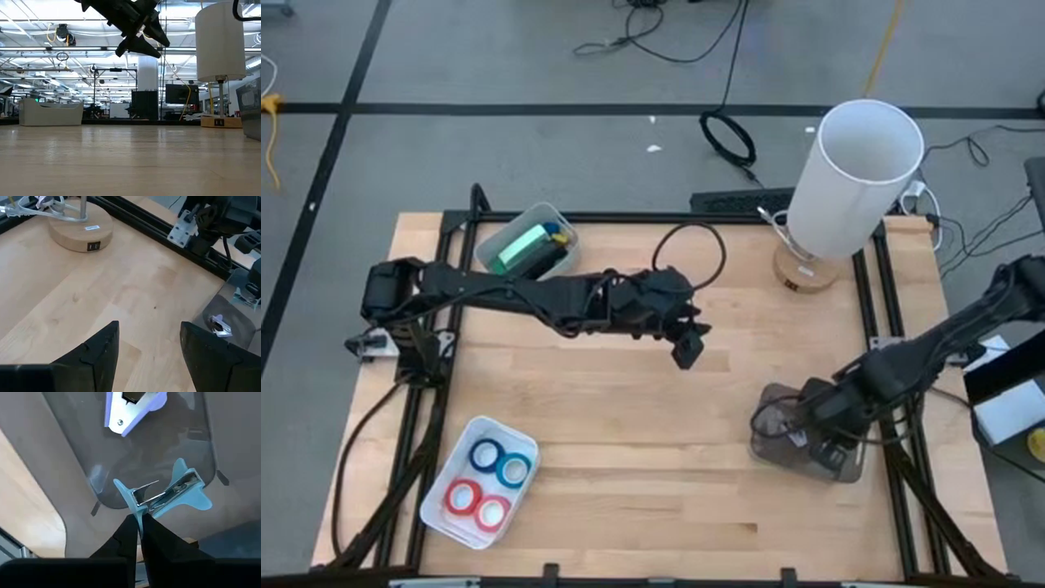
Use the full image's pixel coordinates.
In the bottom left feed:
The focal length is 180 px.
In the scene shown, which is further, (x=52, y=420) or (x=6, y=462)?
(x=6, y=462)

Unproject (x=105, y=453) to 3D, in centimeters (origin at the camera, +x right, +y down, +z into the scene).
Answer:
(-2.4, -3.4, 16.7)

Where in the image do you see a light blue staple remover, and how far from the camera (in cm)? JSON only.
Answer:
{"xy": [166, 494], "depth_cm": 11.4}

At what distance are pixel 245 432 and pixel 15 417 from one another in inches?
7.94

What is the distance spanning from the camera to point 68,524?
22.4cm

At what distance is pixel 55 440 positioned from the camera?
0.167 metres

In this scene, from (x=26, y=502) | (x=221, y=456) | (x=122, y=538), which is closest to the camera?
(x=122, y=538)

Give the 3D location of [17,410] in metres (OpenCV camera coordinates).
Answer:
(-0.105, -0.074, 0.157)

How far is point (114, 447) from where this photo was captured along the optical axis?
0.163m

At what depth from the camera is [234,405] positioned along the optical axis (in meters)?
0.135

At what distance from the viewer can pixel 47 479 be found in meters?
0.192

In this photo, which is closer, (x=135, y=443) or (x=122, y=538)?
(x=122, y=538)

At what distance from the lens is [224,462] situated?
6.21 inches

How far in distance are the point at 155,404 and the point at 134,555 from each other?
103 mm

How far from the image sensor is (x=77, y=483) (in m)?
0.189

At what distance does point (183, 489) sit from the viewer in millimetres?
109

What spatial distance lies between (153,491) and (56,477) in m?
0.106

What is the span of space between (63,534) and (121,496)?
10.8 centimetres
